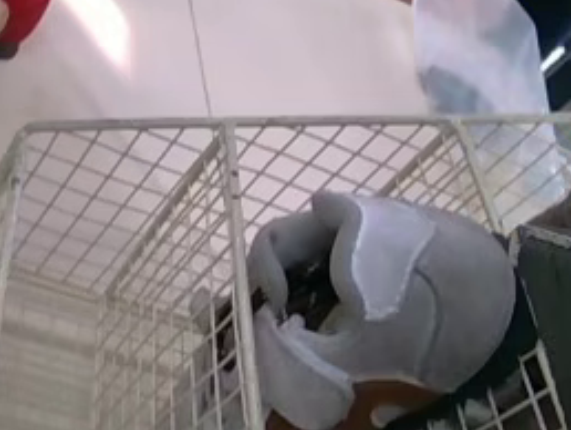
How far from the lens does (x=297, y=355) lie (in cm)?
23.7

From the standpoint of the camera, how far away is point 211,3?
2.054 ft

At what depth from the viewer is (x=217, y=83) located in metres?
0.564

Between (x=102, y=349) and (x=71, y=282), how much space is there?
0.118ft

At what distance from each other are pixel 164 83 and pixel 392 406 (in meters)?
0.335

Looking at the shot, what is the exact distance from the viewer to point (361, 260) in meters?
0.227

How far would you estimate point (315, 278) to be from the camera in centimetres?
26.5

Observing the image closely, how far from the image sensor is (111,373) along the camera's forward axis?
375 mm

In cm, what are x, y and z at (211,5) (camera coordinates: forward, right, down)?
(62.3, -5.5, -15.2)

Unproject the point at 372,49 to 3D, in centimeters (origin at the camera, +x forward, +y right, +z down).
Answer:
(73.8, 7.1, -13.9)

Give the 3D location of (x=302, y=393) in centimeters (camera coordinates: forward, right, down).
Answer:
(23.8, 0.4, 4.9)

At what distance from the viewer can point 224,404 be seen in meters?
0.260

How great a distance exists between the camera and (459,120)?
0.313m

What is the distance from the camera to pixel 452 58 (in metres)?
0.771
